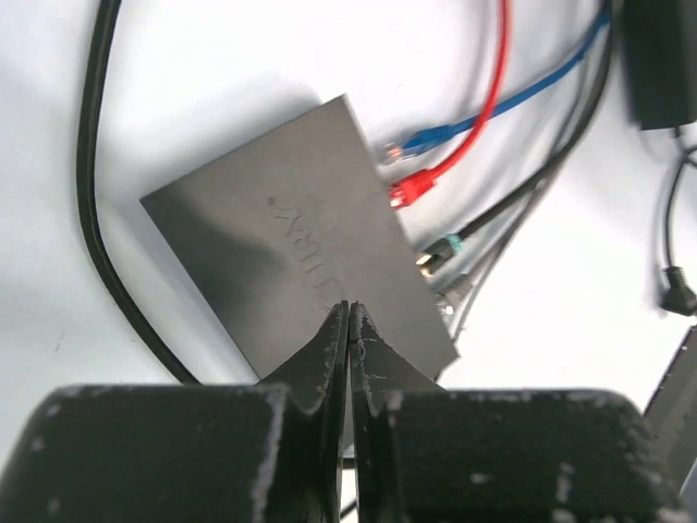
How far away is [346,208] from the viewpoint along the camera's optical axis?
20.0 centimetres

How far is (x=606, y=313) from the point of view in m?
0.338

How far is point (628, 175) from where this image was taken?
0.324 m

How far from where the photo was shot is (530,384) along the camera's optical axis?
31.1 cm

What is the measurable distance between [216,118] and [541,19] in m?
0.211

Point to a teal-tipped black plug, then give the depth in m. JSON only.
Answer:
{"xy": [439, 253], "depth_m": 0.234}

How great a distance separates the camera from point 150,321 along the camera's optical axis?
0.191 metres

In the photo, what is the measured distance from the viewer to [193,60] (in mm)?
184

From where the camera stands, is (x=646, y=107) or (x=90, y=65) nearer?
(x=90, y=65)

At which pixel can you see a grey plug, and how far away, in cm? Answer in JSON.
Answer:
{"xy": [451, 290], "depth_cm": 24.6}

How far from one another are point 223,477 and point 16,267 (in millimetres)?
184

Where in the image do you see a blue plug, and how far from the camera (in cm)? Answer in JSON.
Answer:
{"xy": [418, 142], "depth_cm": 22.5}

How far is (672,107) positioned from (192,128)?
0.310 metres

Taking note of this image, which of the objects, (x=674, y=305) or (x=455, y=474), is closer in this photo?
(x=455, y=474)

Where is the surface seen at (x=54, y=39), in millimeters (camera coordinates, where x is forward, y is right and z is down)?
(162, -114, -86)

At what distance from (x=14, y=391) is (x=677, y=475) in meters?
0.549

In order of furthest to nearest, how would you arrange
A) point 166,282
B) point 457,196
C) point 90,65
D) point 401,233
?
point 457,196 > point 401,233 > point 166,282 > point 90,65

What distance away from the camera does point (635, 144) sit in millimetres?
321

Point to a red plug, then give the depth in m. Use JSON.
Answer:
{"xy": [410, 192], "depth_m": 0.220}

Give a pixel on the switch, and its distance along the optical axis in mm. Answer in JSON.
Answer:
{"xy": [291, 240], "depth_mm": 192}

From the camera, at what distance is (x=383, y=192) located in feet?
0.675

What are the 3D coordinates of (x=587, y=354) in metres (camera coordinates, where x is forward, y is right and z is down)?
(0.335, 0.187, 0.071)
